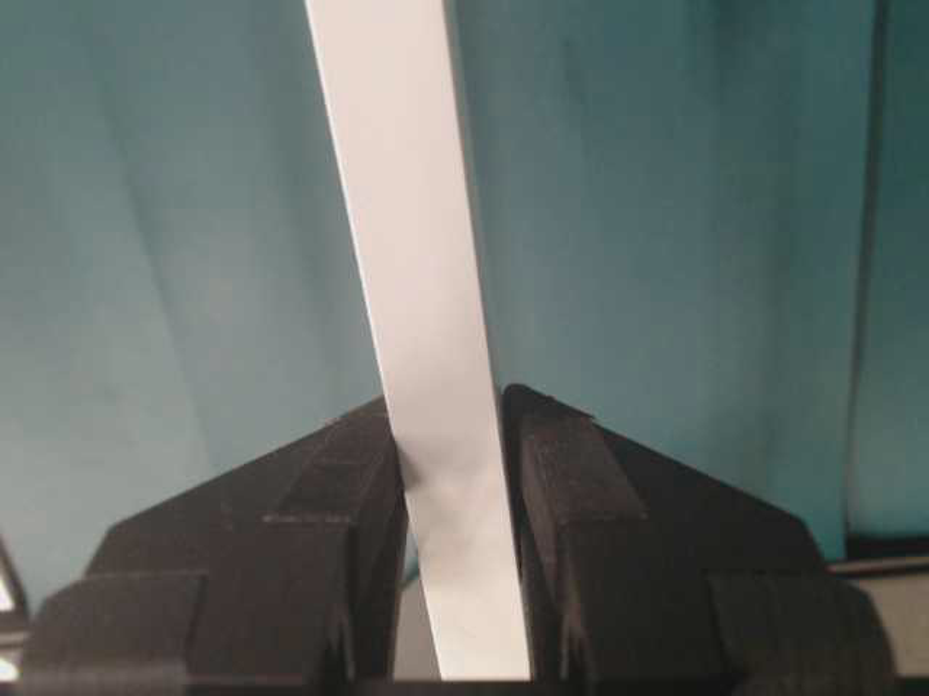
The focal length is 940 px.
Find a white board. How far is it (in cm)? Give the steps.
Position in the image: (414, 261)
Endpoints: (375, 345), (485, 330)
Apparent size = √((485 - 375)² + (345 - 330)²) = 111 px
Real size ≈ 1.5 cm
Depth = focal length × real size / apparent size = 940 × 1.5 / 111 = 12.7 cm
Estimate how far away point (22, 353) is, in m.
0.479
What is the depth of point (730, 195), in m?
0.425
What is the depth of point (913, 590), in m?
0.464
